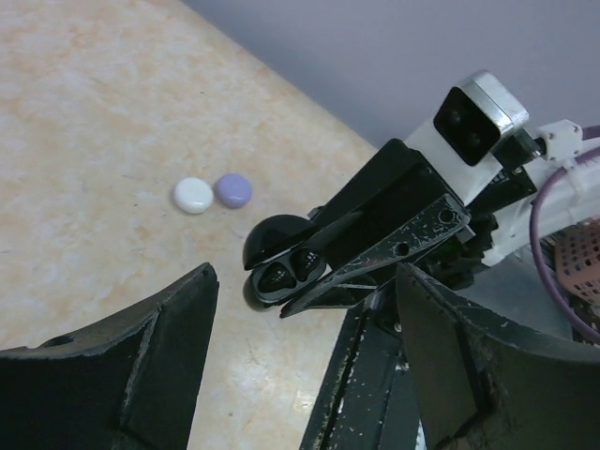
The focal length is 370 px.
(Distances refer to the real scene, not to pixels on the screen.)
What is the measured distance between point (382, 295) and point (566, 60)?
462mm

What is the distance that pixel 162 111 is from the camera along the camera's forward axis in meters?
0.53

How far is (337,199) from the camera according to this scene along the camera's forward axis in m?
0.23

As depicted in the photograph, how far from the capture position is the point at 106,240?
40.3 centimetres

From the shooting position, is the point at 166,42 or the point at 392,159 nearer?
the point at 392,159

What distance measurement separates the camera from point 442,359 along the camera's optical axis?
97 millimetres

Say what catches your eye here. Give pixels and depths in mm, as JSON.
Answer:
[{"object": "lavender disc", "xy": [232, 190], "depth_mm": 493}, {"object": "white disc", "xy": [194, 196], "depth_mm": 462}]

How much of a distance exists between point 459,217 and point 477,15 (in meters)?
0.51

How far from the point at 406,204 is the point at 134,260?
0.31m

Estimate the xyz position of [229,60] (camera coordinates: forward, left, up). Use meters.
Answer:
(0.649, 0.135, 0.294)

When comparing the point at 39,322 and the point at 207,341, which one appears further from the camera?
the point at 39,322

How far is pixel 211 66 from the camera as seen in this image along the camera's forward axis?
0.62 m

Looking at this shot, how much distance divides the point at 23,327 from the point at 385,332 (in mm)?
422

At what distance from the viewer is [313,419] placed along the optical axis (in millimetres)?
420

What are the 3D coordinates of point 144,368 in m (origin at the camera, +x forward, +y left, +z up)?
(0.083, 0.037, -0.033)

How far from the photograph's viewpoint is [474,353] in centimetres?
7.8

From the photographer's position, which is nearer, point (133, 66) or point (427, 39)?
point (133, 66)

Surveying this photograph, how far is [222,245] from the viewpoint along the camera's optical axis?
1.539 ft
